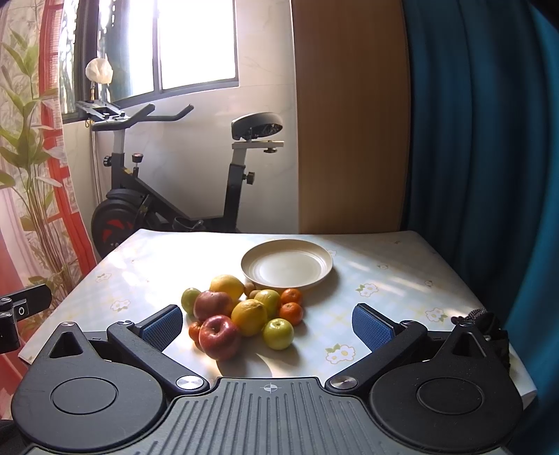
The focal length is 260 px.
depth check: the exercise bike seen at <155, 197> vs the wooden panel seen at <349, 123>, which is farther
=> Given the exercise bike seen at <155, 197> and the wooden panel seen at <349, 123>, the farther one from the lens is the exercise bike.
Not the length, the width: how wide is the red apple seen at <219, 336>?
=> From the image, the width of the red apple seen at <219, 336> is estimated at 0.063 m.
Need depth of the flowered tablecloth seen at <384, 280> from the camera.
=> From the viewpoint of this photo, the flowered tablecloth seen at <384, 280> is 0.503 m away.
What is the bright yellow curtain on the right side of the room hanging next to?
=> The curtain on the right is blue, not yellow, and it hangs next to a brown panel.
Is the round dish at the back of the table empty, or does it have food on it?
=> The round dish is empty.
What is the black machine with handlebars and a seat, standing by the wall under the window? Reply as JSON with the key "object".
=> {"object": "exercise bike"}
